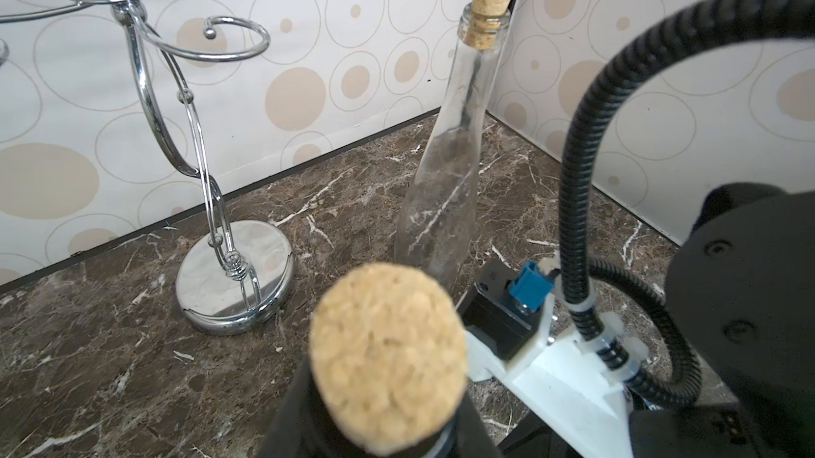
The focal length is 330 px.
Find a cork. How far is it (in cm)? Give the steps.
Pixel: (398, 303)
Opposite edges: (318, 387), (460, 321)
Size in the image = sqrt((460 - 318)^2 + (387 - 321)^2) = 157 px
True size ≈ 2.7 cm
Depth = focal length * true size / size in the image = 330 * 2.7 / 157 = 5.7 cm
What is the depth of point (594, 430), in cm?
14.3
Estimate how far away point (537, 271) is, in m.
0.149
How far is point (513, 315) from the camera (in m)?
0.147
